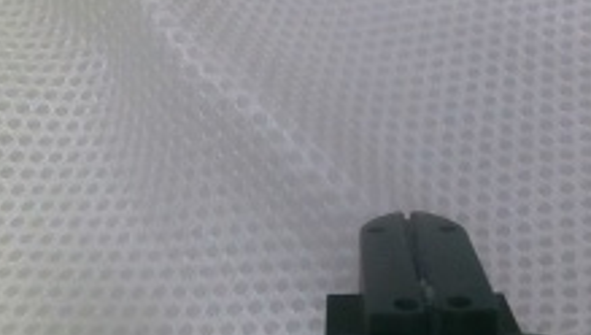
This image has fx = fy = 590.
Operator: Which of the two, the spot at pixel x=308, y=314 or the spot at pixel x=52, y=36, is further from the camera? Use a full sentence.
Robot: In this photo, of the spot at pixel x=308, y=314 and the spot at pixel x=52, y=36, the more distant one is the spot at pixel x=52, y=36.
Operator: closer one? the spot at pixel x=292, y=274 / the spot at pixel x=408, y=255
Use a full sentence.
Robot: Looking at the spot at pixel x=292, y=274 and the spot at pixel x=408, y=255, what sits nearer the lens is the spot at pixel x=408, y=255.
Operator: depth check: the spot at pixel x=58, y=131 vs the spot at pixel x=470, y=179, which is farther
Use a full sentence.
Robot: Of the pair the spot at pixel x=58, y=131 and the spot at pixel x=470, y=179, the one farther out is the spot at pixel x=58, y=131.
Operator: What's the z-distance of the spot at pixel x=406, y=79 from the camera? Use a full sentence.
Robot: The camera is separated from the spot at pixel x=406, y=79 by 15.5 centimetres.
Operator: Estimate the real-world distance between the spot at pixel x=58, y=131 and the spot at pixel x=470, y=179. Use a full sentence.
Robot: In the real scene, the spot at pixel x=58, y=131 and the spot at pixel x=470, y=179 are separated by 10.9 centimetres, point to point.
